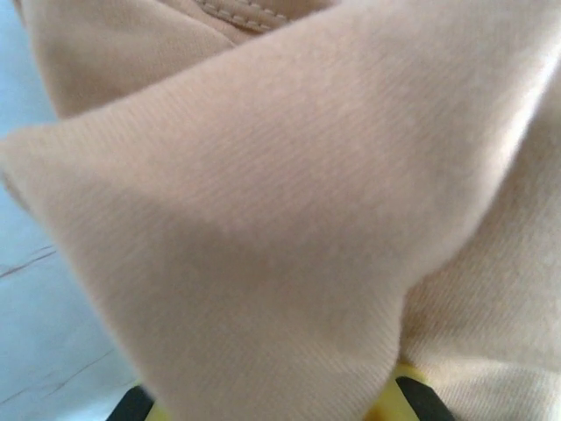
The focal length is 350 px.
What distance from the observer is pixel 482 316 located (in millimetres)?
66

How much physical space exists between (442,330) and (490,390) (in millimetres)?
24

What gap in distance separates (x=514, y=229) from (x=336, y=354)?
0.041 m

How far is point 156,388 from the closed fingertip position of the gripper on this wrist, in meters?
0.040

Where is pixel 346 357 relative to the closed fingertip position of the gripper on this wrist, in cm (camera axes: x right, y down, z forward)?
(1.2, -0.9, -3.0)

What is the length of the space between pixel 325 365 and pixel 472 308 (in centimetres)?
3.1

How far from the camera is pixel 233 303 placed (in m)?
0.060

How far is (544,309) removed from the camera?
2.52 inches

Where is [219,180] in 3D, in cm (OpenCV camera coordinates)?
(-0.9, -0.5, 5.7)

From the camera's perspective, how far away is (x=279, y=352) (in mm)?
60

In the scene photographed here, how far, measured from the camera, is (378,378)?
0.061 meters

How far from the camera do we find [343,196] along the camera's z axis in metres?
0.058

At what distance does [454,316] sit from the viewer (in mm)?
67

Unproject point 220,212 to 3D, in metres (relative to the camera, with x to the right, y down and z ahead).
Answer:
(-0.009, 0.000, 0.057)

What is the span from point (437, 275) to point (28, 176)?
0.076 m

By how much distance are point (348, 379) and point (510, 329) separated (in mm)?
33

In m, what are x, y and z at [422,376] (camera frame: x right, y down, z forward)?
(0.032, 0.035, 0.073)

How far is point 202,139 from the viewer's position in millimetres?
58

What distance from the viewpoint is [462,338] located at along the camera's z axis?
0.067 m

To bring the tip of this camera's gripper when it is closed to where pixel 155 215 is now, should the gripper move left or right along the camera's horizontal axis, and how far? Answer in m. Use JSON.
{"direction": "left", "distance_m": 0.020}

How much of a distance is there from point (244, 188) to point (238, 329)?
0.025 metres
